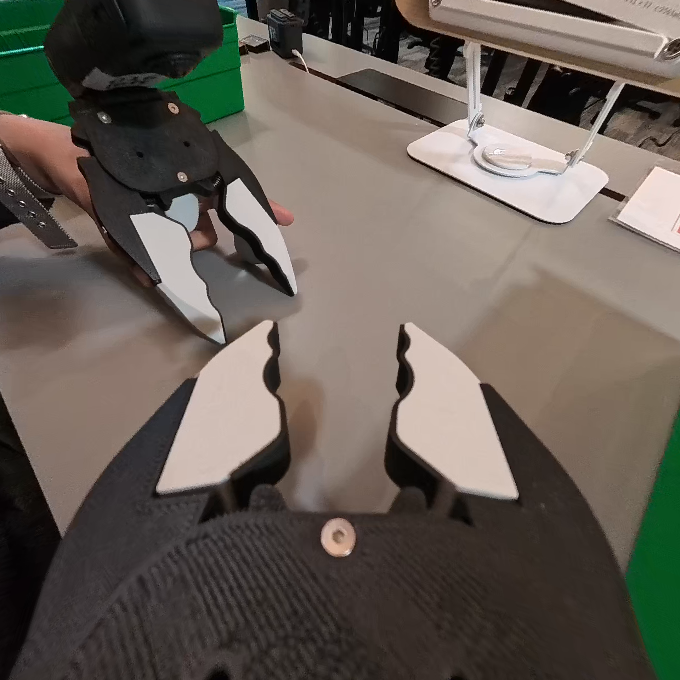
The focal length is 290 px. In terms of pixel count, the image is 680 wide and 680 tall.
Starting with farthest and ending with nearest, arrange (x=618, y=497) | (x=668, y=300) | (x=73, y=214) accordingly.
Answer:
1. (x=73, y=214)
2. (x=668, y=300)
3. (x=618, y=497)

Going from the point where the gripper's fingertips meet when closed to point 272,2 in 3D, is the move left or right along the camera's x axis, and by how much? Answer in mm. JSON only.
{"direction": "left", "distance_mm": 492}

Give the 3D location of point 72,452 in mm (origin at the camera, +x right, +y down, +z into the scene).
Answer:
(-163, 68, 173)

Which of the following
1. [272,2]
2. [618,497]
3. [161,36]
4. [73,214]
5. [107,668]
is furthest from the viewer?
[272,2]

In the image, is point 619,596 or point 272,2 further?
point 272,2

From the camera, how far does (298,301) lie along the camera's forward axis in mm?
244

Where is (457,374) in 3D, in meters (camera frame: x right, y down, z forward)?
(0.040, 0.012, 0.096)

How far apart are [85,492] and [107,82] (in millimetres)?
219

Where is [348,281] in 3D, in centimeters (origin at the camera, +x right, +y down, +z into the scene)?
(0.8, -5.3, 25.9)

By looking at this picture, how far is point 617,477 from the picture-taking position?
177 mm

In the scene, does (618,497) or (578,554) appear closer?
(578,554)

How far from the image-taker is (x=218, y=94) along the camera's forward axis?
0.397m

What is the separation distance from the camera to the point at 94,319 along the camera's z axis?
225mm

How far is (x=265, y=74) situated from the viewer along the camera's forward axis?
0.529 meters

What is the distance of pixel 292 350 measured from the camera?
0.218 meters

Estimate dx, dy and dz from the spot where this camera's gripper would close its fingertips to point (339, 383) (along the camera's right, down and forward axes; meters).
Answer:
(0.000, 0.038, 0.059)

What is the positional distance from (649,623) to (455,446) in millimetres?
161

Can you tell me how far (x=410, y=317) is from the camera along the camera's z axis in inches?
9.43

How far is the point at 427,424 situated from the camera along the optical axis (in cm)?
7.8

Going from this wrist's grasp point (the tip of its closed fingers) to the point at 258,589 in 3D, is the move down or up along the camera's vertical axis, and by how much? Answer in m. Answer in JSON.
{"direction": "down", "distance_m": 0.046}

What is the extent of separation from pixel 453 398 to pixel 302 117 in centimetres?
51.2

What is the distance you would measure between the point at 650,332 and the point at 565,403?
0.119 metres

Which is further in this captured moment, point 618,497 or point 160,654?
point 618,497

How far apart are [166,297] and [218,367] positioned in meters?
0.118

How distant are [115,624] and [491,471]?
2.85 inches

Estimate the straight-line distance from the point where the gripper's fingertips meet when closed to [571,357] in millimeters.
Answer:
199

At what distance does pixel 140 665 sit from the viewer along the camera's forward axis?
37mm
